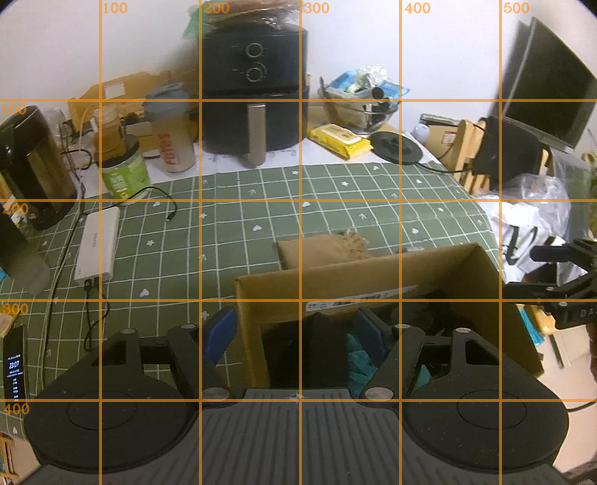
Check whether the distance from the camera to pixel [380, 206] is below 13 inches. no
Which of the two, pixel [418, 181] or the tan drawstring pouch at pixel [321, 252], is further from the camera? pixel [418, 181]
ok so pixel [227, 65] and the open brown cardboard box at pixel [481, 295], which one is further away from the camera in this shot pixel [227, 65]
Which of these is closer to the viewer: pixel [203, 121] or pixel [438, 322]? pixel [438, 322]
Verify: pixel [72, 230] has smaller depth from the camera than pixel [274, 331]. no
